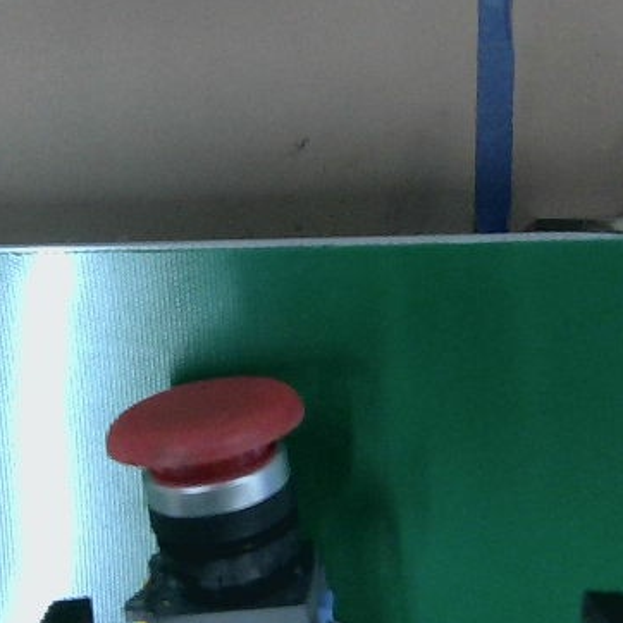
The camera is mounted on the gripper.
Move the end effector until it points at the red button seen at <203, 432> — how far in each direction, sideways and vertical? Reply in plain English.
=> Lining up the fingers on the red button seen at <203, 432> means moving them 2.5 centimeters to the left and 3.8 centimeters up.
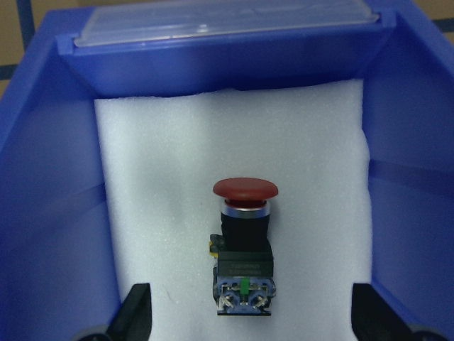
Move the end effector until it points at the red button seen at <242, 192> — how far in each direction, sideways and vertical? Reply in plain English.
=> Lining up the fingers on the red button seen at <242, 192> means moving them 0.5 centimeters to the left and 4.3 centimeters up.
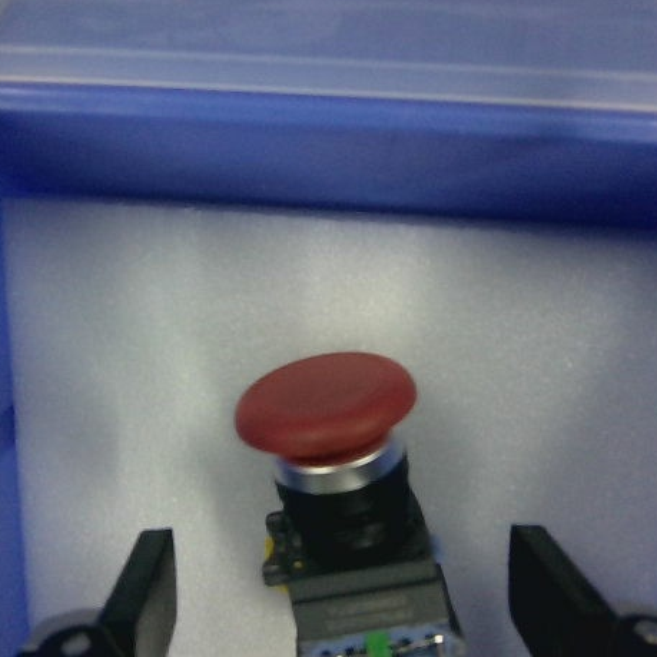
Move the end effector until it points at the red button seen at <324, 410> — how far in each direction, sideways and vertical? Reply in plain English.
=> Lining up the fingers on the red button seen at <324, 410> means moving them 0.4 centimeters to the left and 3.8 centimeters up.
